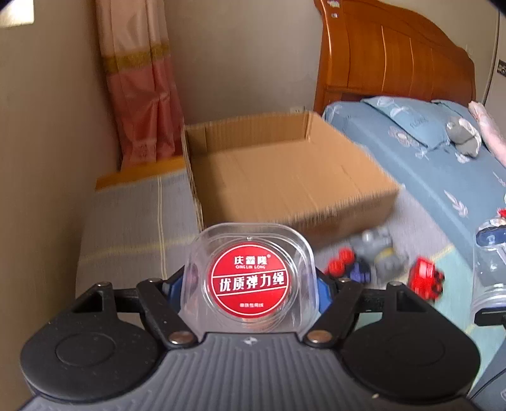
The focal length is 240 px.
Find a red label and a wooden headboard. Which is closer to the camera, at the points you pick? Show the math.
Red label: pixel (248, 279), depth: about 11.3 cm
Wooden headboard: pixel (378, 49), depth: about 86.1 cm
Comparison: 11.3 < 86.1
Closer: red label
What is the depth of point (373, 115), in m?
0.916
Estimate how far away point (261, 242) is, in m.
0.126
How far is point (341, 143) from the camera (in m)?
0.366
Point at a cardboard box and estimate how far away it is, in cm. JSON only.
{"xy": [287, 168], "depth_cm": 39.2}
